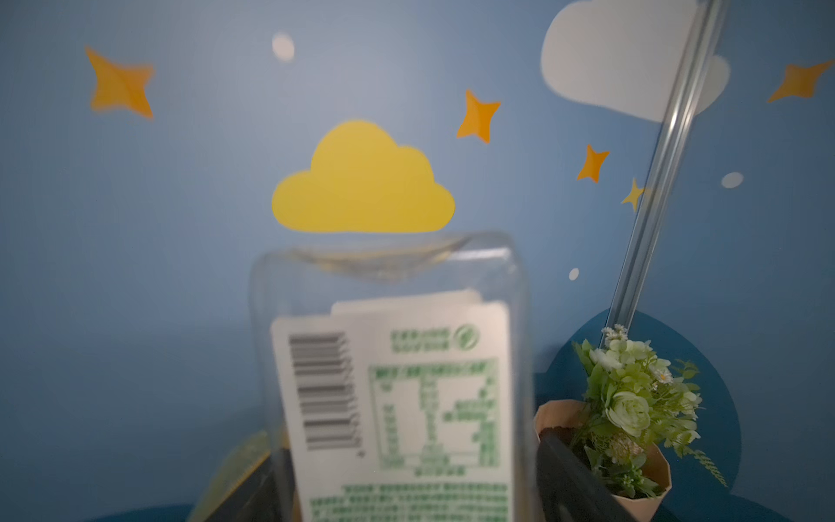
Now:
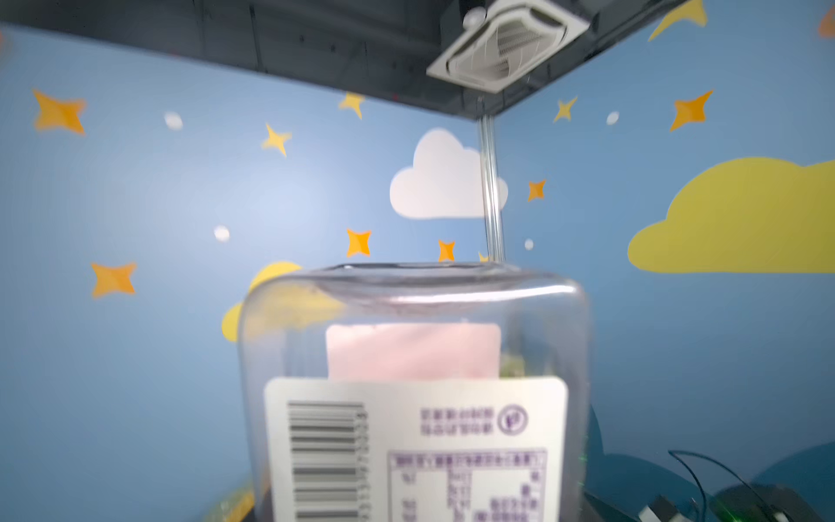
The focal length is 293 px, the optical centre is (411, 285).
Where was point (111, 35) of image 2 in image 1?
out of view
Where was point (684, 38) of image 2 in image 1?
out of view
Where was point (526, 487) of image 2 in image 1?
moved
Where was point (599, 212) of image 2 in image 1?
out of view
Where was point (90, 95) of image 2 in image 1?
out of view
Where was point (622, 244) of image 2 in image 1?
out of view
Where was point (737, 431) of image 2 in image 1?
out of view
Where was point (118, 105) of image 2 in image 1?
out of view
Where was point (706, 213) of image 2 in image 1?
out of view
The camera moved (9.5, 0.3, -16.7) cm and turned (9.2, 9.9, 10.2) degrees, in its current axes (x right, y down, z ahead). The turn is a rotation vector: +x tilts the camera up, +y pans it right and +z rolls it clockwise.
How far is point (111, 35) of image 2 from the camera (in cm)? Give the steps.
Same point in image 1: out of view, so can't triangulate
Depth by eye ≈ 40.1 cm
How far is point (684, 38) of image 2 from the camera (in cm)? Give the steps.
Same point in image 1: out of view, so can't triangulate
Depth by eye ≈ 49.8 cm
